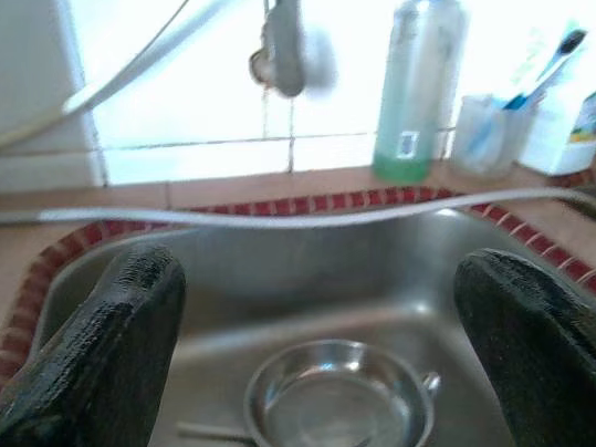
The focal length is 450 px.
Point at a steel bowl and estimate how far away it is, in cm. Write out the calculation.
Location: (338, 411)
Opposite edges: (246, 393), (430, 430)
Apparent size = sqrt((430 - 246)^2 + (430 - 393)^2) = 188 px
True size: about 16.4 cm
Distance from the camera = focal length * true size / apparent size = 450 * 16.4 / 188 = 39.3 cm
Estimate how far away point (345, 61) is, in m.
0.455
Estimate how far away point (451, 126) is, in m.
0.520
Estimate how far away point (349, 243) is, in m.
0.452
